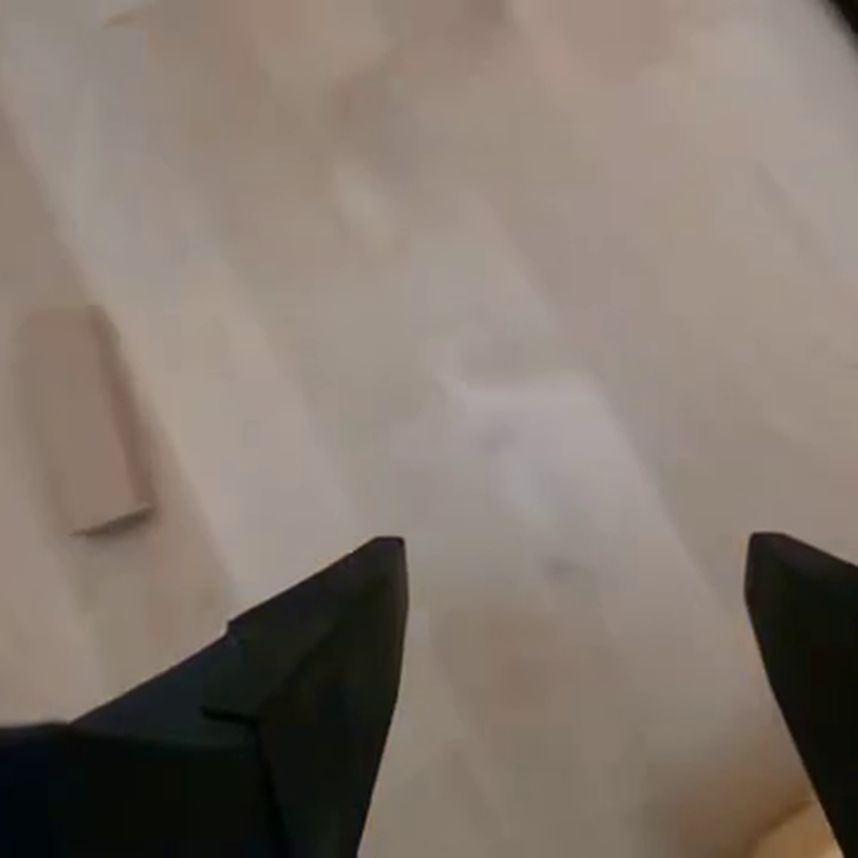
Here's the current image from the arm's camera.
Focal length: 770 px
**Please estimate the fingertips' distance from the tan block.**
22.1 centimeters from the fingertips.

